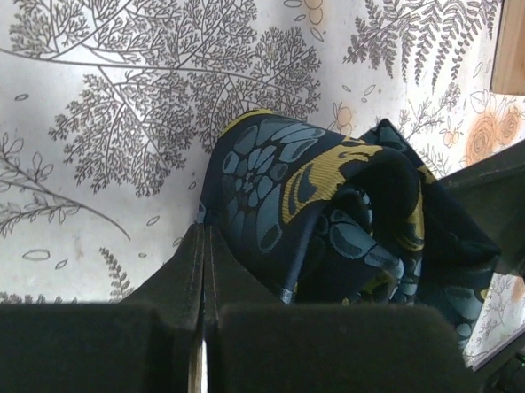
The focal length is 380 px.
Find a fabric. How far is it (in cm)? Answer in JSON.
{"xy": [347, 229], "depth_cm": 11.9}
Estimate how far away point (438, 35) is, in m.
0.22
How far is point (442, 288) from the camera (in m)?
0.13
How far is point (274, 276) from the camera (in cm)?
10.5
